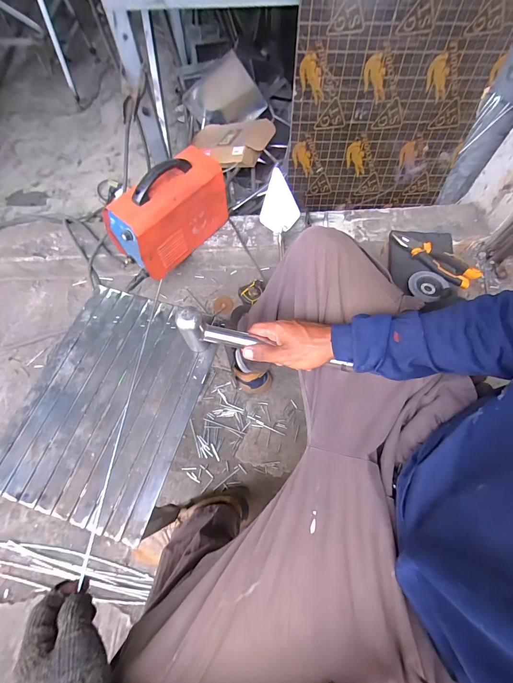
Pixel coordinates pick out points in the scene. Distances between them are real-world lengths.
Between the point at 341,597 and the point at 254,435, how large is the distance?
1.649 ft

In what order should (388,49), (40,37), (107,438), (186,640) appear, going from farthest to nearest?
(40,37) → (388,49) → (107,438) → (186,640)

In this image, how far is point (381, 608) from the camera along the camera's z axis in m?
0.317

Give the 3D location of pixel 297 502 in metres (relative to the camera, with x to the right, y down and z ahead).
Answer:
(0.051, 0.197, 0.366)

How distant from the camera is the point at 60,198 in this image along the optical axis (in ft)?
5.099

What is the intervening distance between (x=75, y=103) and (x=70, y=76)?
5.08 inches

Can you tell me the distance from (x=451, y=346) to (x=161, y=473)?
0.409m

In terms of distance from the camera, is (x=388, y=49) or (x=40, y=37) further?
(x=40, y=37)

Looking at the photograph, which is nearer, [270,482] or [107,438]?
[107,438]

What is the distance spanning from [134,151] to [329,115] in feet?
4.054

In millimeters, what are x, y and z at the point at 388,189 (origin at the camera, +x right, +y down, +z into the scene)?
(460, -533, 1047)

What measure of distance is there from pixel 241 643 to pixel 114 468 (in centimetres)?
25.4

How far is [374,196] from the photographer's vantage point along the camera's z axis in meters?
1.066

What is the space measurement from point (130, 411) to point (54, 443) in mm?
113

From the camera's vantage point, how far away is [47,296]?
0.990m

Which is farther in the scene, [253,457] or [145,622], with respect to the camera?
[253,457]

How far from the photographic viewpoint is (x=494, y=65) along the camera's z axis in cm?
79.1

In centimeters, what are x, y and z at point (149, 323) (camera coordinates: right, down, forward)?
(-18.5, -3.1, 51.6)

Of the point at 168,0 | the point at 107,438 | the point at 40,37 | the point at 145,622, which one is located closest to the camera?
the point at 145,622

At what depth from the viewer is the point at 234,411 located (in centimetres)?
84.1

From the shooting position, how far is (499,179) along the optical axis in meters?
0.915

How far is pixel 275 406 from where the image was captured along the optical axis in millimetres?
844

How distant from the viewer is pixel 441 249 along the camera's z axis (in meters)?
0.664
